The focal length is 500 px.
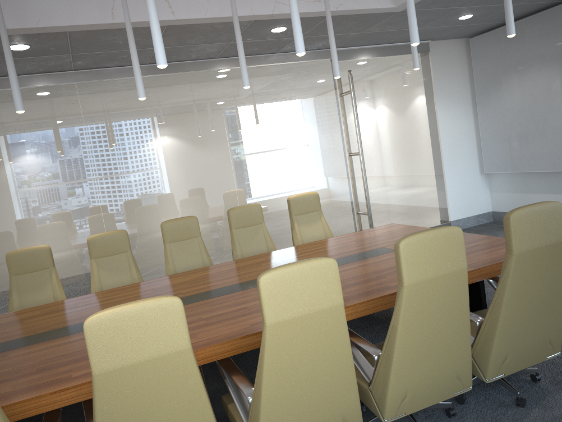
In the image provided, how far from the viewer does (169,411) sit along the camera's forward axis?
2.35 metres

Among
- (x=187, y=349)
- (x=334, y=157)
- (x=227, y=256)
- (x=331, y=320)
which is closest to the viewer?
(x=187, y=349)

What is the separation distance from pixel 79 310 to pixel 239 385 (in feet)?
6.91

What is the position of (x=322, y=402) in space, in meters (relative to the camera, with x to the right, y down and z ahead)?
(0.22, 1.04, 2.72)

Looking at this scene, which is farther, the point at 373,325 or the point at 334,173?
the point at 334,173

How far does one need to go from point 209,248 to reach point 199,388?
5.32m

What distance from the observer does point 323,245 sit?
17.7ft

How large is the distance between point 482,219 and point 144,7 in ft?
23.9

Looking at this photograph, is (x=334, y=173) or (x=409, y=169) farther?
(x=409, y=169)

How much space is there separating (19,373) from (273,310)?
1.73 metres

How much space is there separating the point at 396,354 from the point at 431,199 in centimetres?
672

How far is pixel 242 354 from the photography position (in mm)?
5084

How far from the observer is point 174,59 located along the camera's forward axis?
7.13 m

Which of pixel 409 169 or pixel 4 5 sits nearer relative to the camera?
pixel 4 5

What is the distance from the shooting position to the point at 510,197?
9.15 metres

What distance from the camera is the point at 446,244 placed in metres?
2.78

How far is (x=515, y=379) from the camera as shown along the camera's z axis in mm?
3766

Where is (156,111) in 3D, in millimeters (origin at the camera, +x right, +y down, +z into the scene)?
(-1822, -1445, 7257)

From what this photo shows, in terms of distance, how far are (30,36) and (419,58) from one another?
639 centimetres

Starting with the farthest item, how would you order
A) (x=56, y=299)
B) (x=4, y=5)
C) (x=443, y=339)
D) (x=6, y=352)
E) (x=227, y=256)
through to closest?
(x=227, y=256), (x=56, y=299), (x=4, y=5), (x=6, y=352), (x=443, y=339)

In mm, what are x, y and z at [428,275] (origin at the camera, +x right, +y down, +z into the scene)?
(816, 358, 2748)

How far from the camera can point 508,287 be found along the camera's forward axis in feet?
9.96

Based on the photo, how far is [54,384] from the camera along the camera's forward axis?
2.76m
